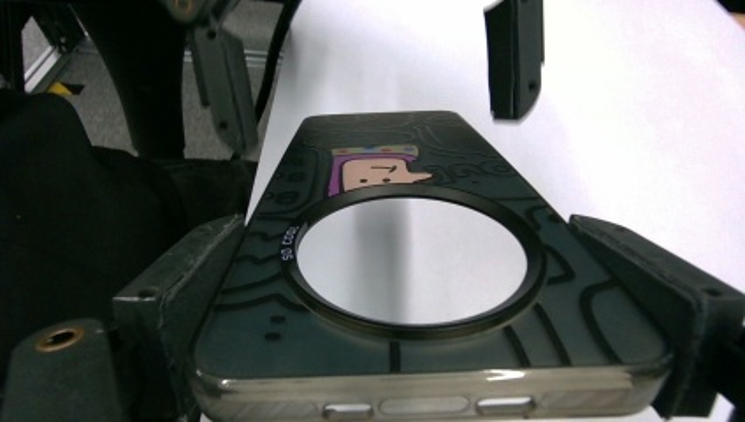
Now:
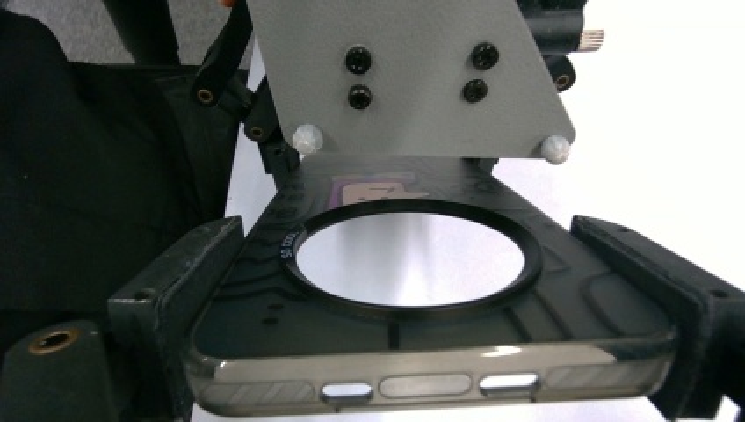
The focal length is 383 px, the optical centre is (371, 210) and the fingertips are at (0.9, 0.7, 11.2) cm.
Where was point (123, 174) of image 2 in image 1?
[123, 230]
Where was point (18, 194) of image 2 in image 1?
[6, 234]
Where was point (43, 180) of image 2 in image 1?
[36, 223]
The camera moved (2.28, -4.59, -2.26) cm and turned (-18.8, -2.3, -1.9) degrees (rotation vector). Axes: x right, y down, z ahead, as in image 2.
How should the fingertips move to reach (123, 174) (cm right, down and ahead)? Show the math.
Match in image 1: (123, 230)
Lens distortion: small
Without the rotation = (123, 230) rotated by (18.8, 2.3, 1.9) degrees = (136, 94)
Disparity in y = 94 - 174 = -80 px
Pixels from centre = 94 - 210 = -116 px
Depth = (focal length × move down - pixels from centre × move ahead) / disparity = (383 × (-4.59) - (-116) × (-2.26)) / (-80) = (-1757.97 - 262.16) / (-80) = -2020.13 / (-80) = 25.3 cm
Right of the camera ≈ -16.6 cm
Down from the camera ≈ -2.4 cm
Offset = (right, down, depth) - fingertips = (-16.6, -2.4, 25.3) - (0.9, 0.7, 11.2) = (-17.5, -3.1, 14.1) cm
Would the fingertips close on that exact spot? no
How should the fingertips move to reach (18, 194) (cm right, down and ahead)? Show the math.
Match in image 1: (6, 234)
Lens distortion: small
Without the rotation = (6, 234) rotated by (18.8, 2.3, 1.9) degrees = (23, 95)
Disparity in y = 95 - 194 = -99 px
Pixels from centre = 95 - 210 = -115 px
Depth = (focal length × move down - pixels from centre × move ahead) / disparity = (383 × (-4.59) - (-115) × (-2.26)) / (-99) = (-1757.97 - 259.9) / (-99) = -2017.87 / (-99) = 20.4 cm
Right of the camera ≈ -19.0 cm
Down from the camera ≈ -0.9 cm
Offset = (right, down, depth) - fingertips = (-19.0, -0.9, 20.4) - (0.9, 0.7, 11.2) = (-19.9, -1.6, 9.2) cm
Would the fingertips close on that exact spot? no
